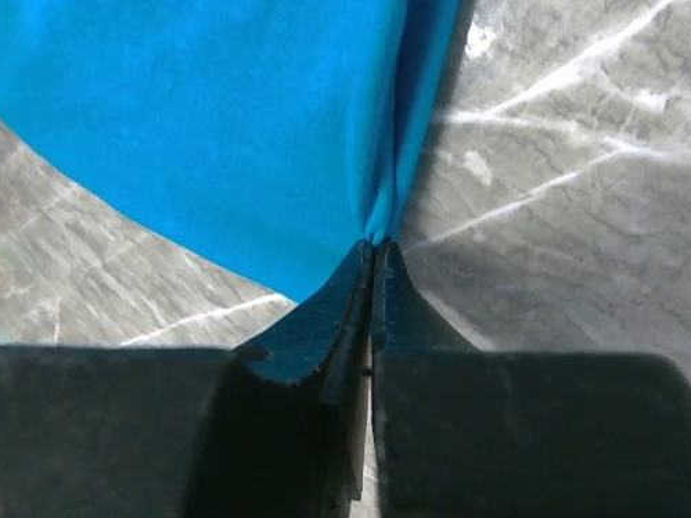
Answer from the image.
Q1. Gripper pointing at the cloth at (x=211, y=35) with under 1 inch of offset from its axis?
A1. no

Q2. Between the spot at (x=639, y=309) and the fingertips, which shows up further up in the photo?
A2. the fingertips

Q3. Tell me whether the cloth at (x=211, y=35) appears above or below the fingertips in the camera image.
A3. above

